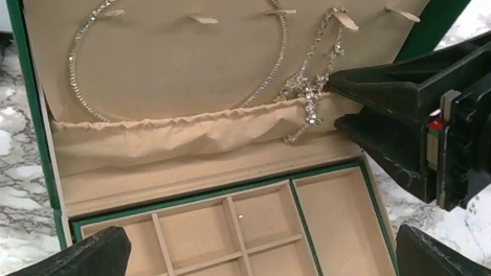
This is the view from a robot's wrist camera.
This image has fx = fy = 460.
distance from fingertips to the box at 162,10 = 112 mm
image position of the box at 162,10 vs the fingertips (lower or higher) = higher
